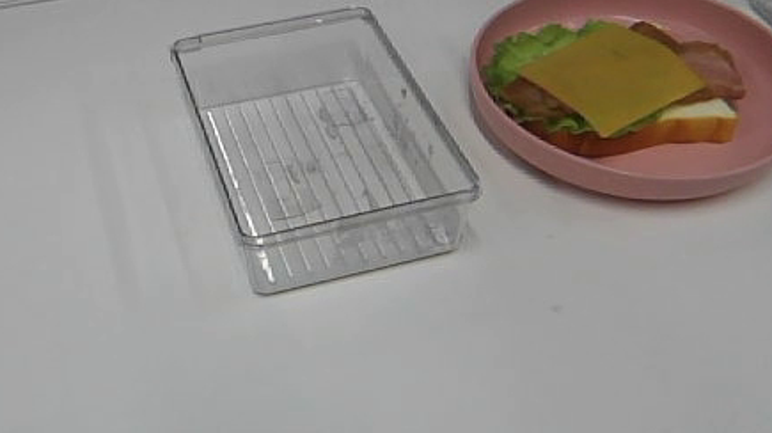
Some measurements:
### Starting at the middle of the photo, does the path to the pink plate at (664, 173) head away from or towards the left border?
Away from.

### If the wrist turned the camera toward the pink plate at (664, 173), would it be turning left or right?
Right.

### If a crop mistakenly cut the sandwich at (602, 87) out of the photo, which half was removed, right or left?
Right.

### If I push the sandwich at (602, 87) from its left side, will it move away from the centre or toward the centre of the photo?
Away from the centre.

